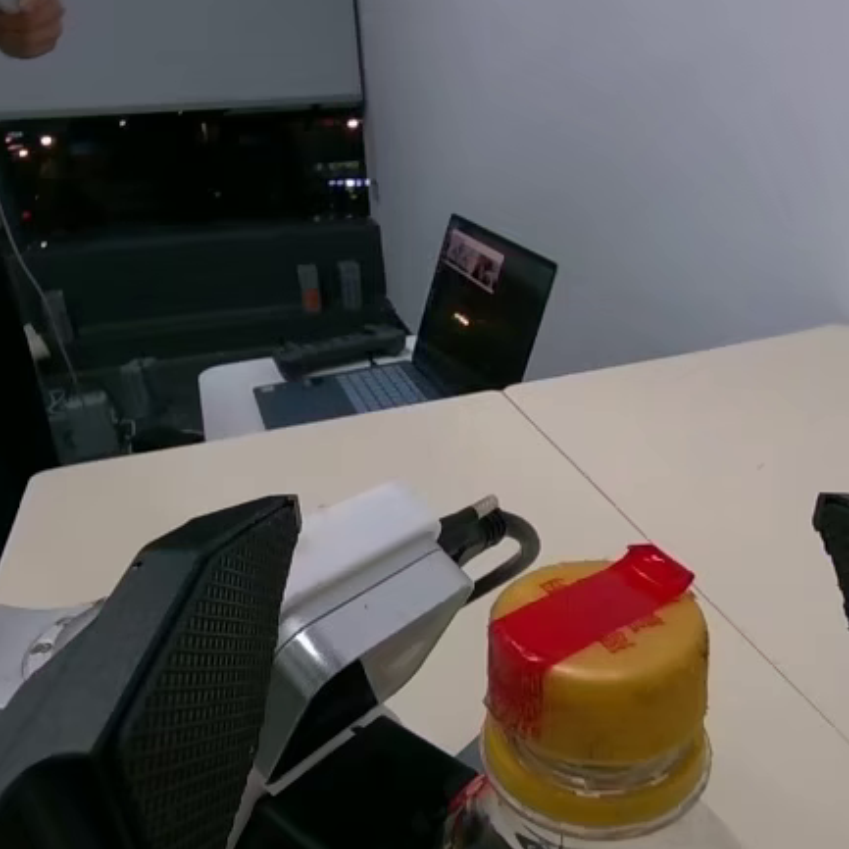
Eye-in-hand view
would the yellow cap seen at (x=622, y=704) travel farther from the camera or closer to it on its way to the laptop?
farther

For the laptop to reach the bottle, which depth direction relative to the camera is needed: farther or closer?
closer

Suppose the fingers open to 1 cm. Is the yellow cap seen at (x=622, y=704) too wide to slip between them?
yes

